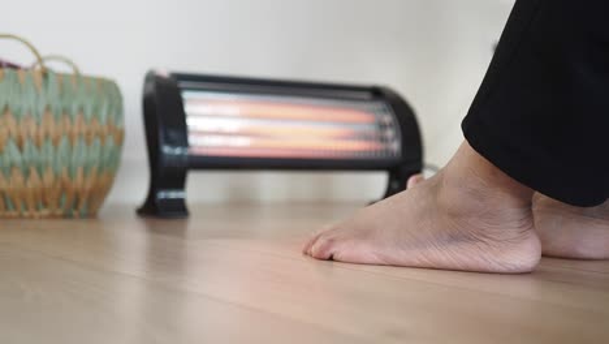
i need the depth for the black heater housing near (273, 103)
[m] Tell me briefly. Looking through the camera, the black heater housing near (273, 103) is about 1.825 m away.
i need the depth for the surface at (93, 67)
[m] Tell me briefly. Looking through the camera, the surface at (93, 67) is about 1.866 m away.
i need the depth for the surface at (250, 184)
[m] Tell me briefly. Looking through the camera, the surface at (250, 184) is about 2.095 m away.
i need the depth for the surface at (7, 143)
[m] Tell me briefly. Looking through the camera, the surface at (7, 143) is about 1.546 m away.
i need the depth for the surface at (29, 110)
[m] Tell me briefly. Looking through the camera, the surface at (29, 110) is about 1.554 m away.
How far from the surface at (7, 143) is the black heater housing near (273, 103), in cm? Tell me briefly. Going straight from the black heater housing near (273, 103) to the surface at (7, 143) covers 45.0 cm.
